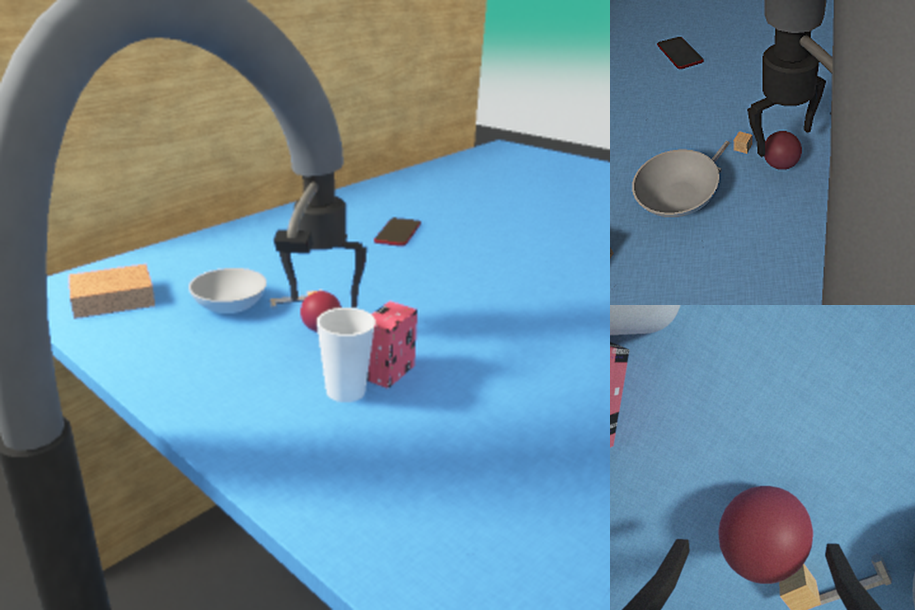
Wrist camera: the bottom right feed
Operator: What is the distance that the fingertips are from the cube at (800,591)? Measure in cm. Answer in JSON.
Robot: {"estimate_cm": 7.7}
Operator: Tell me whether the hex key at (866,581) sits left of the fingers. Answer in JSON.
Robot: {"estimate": false}
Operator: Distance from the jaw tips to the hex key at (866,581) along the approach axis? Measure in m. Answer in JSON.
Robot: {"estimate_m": 0.043}
